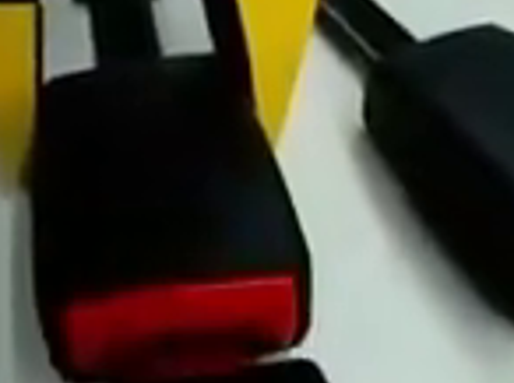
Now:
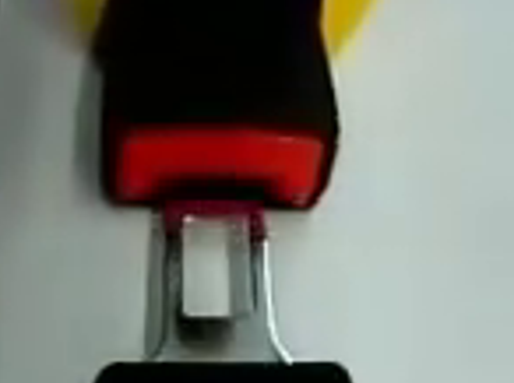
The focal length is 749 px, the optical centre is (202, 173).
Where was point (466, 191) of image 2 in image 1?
out of view
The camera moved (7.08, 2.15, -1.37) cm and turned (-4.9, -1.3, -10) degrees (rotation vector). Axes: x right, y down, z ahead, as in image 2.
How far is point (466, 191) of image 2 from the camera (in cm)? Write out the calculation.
In image 1: out of view, so can't triangulate
Depth by eye ≈ 18.6 cm
